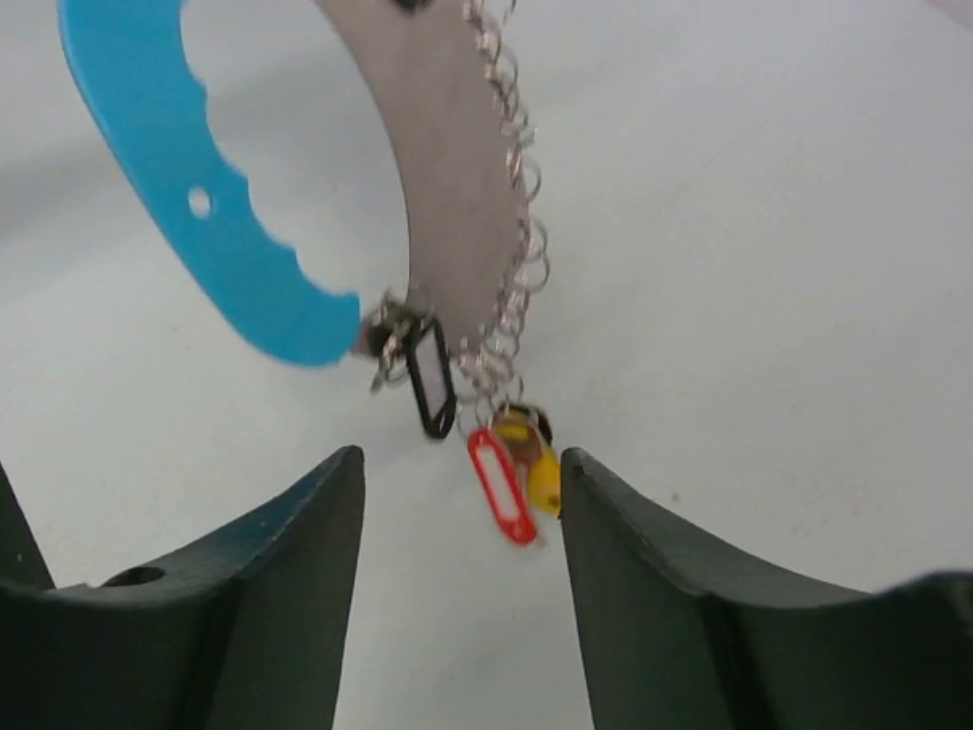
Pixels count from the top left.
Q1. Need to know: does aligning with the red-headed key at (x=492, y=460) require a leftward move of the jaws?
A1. No

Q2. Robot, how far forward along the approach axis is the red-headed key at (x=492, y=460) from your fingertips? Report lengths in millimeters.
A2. Estimated 65 millimeters.

